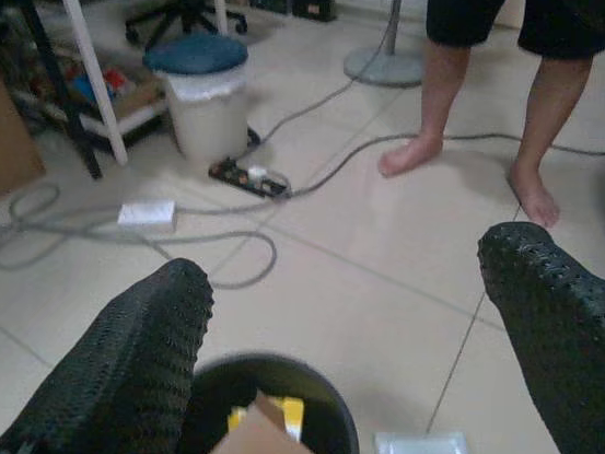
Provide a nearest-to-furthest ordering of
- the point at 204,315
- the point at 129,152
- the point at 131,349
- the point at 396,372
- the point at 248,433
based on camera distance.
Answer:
the point at 131,349, the point at 204,315, the point at 248,433, the point at 396,372, the point at 129,152

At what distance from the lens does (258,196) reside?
1.206m

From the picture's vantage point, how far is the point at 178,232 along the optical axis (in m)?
1.102

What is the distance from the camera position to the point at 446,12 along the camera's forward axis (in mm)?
1054

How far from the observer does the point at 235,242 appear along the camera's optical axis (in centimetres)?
108.0

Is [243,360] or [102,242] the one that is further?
[102,242]

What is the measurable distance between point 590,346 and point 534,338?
0.014m

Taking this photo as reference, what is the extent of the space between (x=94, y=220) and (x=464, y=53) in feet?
3.365

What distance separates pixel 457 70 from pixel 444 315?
0.646m

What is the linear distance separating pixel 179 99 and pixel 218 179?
234 millimetres

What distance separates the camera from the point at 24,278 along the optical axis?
986mm

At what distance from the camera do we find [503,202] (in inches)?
47.99

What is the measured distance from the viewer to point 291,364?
57.3 centimetres

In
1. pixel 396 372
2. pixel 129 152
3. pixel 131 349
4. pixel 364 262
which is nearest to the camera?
pixel 131 349

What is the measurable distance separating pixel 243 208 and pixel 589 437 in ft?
3.680

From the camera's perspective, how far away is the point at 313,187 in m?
1.240

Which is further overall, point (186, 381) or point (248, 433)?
point (248, 433)

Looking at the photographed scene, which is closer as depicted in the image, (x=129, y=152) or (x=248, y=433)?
(x=248, y=433)

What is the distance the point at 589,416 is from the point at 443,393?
32.90 inches

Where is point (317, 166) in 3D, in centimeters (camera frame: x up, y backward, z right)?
(17.5, -131.3, 4.5)

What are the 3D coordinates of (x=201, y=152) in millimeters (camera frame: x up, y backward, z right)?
(208, -1267, -283)

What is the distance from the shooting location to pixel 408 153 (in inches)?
51.06

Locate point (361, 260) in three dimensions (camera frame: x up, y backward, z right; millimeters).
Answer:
(-80, -1043, 138)
